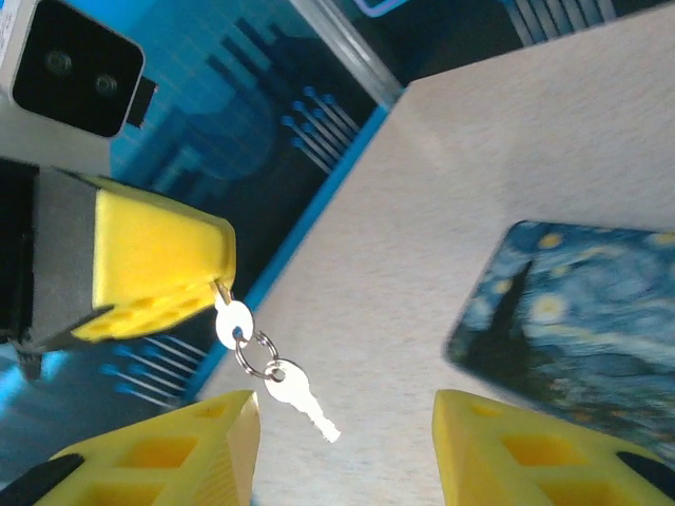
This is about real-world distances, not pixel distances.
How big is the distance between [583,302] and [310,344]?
1.206 feet

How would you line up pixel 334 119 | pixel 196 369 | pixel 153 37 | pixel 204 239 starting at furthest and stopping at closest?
pixel 334 119
pixel 196 369
pixel 153 37
pixel 204 239

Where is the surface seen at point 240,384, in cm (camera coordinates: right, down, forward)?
(-14.7, 19.1, 61.9)

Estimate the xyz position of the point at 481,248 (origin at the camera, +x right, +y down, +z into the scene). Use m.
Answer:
(0.153, -0.010, 0.443)

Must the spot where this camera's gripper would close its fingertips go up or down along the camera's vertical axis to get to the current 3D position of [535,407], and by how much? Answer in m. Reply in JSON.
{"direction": "down", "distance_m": 0.054}

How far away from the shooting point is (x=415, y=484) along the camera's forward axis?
1.129 ft

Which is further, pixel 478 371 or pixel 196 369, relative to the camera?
pixel 196 369

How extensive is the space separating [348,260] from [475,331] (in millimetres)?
324

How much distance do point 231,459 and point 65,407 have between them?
74.9cm

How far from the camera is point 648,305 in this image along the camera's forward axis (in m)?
0.230

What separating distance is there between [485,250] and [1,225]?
40.2cm

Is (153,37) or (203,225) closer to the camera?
(203,225)

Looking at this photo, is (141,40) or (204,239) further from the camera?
(141,40)

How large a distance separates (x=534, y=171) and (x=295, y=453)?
0.410 metres

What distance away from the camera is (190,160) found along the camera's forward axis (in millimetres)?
704

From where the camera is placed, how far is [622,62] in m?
0.452

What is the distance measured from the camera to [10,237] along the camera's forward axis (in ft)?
0.446

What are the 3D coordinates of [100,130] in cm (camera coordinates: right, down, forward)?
(-10.0, -5.3, 17.1)

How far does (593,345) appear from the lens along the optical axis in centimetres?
23.8

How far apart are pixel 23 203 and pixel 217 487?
127 millimetres

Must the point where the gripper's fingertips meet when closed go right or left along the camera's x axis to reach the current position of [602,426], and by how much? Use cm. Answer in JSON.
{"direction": "right", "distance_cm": 13.6}

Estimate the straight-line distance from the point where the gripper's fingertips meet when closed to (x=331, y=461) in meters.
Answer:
0.370

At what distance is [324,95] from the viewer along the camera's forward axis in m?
0.812

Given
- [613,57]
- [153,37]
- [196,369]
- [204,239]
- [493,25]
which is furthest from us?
[196,369]

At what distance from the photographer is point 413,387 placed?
401 millimetres

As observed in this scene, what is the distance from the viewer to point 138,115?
0.187 meters

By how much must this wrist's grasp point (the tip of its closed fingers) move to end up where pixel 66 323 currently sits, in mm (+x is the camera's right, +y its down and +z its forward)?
(-84, -15, 31)
